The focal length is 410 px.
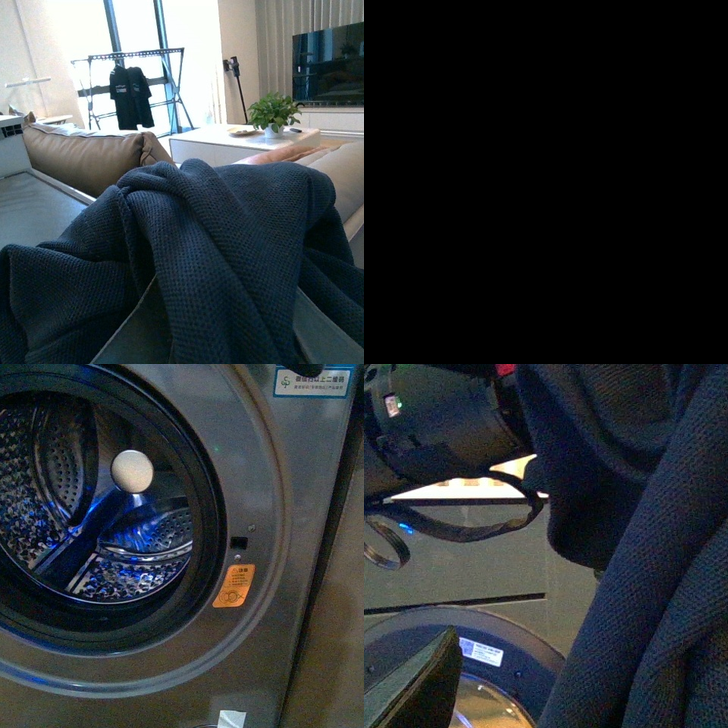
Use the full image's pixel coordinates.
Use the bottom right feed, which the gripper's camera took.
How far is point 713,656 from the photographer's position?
6.8 centimetres

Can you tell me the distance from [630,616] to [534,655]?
412 mm

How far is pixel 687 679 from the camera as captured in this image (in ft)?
0.232

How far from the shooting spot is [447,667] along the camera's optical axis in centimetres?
9.4

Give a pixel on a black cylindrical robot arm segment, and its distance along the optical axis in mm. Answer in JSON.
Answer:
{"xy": [410, 424], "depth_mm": 139}

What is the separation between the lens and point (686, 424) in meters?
0.065

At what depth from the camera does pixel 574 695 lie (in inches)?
3.12

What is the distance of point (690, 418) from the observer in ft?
0.211

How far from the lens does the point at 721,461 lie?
63 mm

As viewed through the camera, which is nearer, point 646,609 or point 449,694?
point 646,609

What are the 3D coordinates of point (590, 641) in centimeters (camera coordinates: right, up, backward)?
(0.8, -1.8, -7.7)

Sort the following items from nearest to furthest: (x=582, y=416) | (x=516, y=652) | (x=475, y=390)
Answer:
(x=582, y=416) < (x=475, y=390) < (x=516, y=652)

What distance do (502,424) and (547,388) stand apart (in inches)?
1.89

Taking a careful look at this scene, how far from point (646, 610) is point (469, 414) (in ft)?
0.297

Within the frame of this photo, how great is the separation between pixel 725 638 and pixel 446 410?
0.353 feet

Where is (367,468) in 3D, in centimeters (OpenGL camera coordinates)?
(-6.5, 2.9, -15.6)

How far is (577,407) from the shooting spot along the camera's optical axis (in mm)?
82

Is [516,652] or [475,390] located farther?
[516,652]
